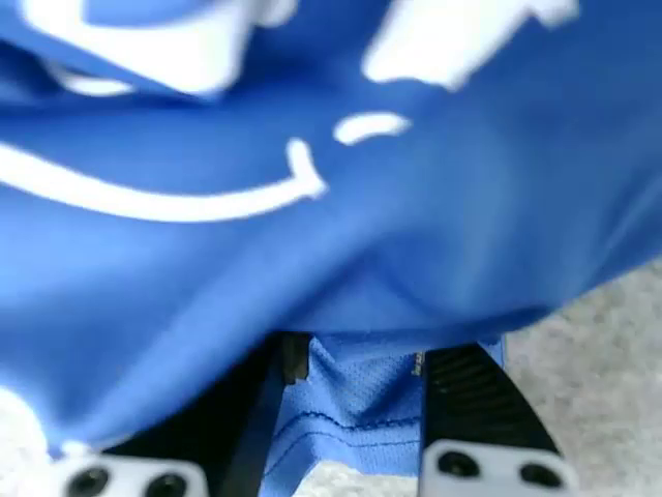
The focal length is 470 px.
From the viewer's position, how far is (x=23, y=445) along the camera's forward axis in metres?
0.151

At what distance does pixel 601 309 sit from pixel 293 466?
96mm

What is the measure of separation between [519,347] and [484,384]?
0.116 ft

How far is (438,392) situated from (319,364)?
4.0 cm

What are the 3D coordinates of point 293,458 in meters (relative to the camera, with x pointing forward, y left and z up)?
(0.141, 0.008, -0.064)

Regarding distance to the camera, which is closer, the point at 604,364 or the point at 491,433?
the point at 491,433

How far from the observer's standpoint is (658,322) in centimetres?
11.8

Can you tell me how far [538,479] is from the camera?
74mm

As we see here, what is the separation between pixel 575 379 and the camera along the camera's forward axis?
129 millimetres

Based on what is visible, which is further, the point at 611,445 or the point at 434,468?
the point at 611,445

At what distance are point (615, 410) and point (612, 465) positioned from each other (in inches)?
1.07

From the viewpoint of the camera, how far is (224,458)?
0.260 feet

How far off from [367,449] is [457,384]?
5.1 centimetres

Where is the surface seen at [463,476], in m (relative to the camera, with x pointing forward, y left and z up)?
(0.074, -0.023, -0.037)

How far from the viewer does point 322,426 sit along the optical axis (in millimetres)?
135

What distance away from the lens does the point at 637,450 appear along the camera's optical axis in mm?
145

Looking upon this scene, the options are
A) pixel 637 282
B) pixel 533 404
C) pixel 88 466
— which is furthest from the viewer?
pixel 533 404

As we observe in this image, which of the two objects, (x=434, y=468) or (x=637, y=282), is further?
(x=637, y=282)

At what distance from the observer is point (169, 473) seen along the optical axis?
0.073 meters

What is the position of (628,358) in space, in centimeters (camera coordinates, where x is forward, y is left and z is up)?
(12.5, -8.2, -3.1)

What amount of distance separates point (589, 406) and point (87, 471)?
0.129 meters

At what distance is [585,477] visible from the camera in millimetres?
153

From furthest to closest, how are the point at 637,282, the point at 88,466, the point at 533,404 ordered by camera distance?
the point at 533,404 → the point at 637,282 → the point at 88,466
